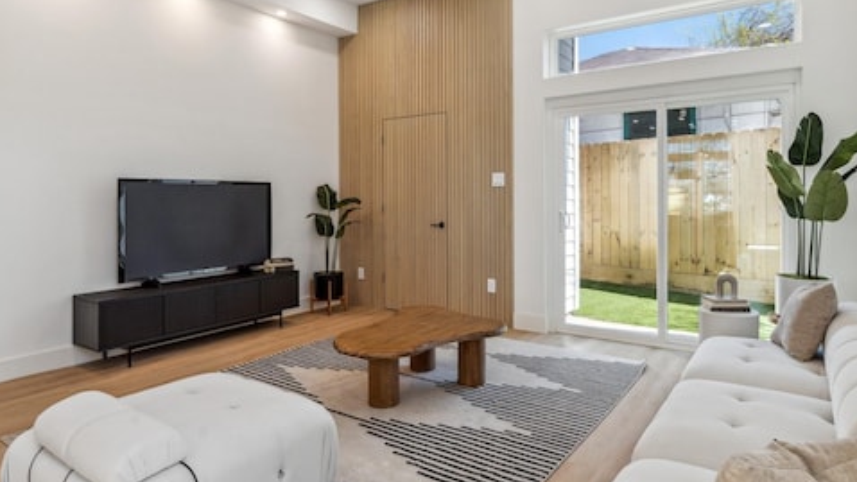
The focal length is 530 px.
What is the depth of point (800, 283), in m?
3.428
